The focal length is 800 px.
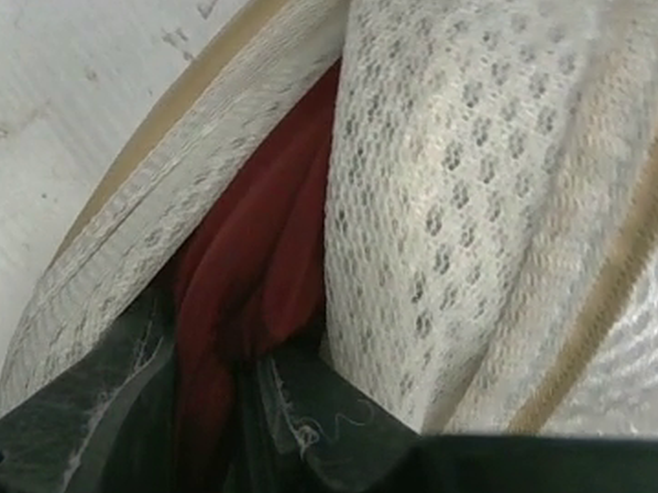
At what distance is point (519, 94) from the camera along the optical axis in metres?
0.13

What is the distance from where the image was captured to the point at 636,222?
0.449 ft

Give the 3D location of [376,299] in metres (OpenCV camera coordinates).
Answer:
(0.006, 0.007, 0.112)

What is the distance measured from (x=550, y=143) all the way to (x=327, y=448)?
0.245 ft

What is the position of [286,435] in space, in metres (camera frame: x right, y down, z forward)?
(-0.004, 0.019, 0.081)

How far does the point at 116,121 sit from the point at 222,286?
6.09 inches

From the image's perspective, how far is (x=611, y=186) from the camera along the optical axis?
0.448ft

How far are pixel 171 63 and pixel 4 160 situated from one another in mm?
65

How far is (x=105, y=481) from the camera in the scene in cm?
6.3

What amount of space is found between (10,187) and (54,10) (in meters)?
0.06

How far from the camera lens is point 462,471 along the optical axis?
3.4 cm

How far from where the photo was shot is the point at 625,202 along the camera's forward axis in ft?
0.45

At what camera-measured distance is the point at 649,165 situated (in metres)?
0.14

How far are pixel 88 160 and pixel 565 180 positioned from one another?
160 millimetres

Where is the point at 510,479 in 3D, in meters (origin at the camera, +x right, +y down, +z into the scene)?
(0.007, 0.010, 0.035)

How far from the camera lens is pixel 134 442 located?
8.1 centimetres

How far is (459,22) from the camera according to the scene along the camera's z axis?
0.13 meters
